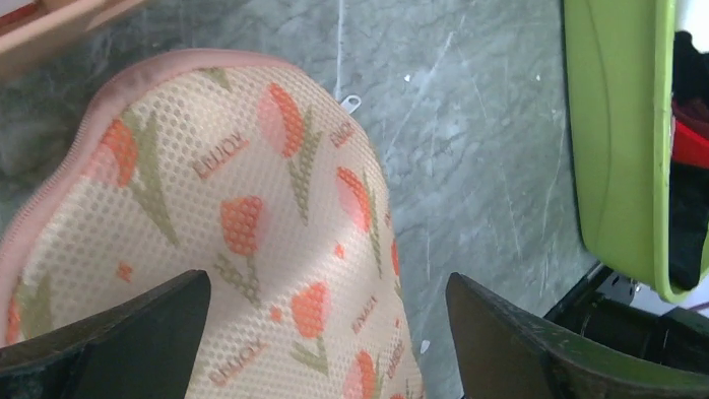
Q: distance from fingertips to the green basket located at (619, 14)?
A: approximately 286 mm
